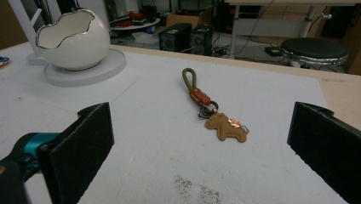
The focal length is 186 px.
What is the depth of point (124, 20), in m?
2.728
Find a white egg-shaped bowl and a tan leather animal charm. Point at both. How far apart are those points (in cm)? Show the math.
White egg-shaped bowl: at (71, 40), depth: about 31.9 cm
Tan leather animal charm: at (214, 115), depth: about 27.0 cm
Offset in the image plane: about 27.0 cm
Depth offset = 31.9 - 27.0 = 4.9 cm
Total distance = sqrt(offset in the image plane^2 + depth offset^2) = sqrt(27.0^2 + 4.9^2) = 27.4 cm
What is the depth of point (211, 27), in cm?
179.8
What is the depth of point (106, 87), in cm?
34.6
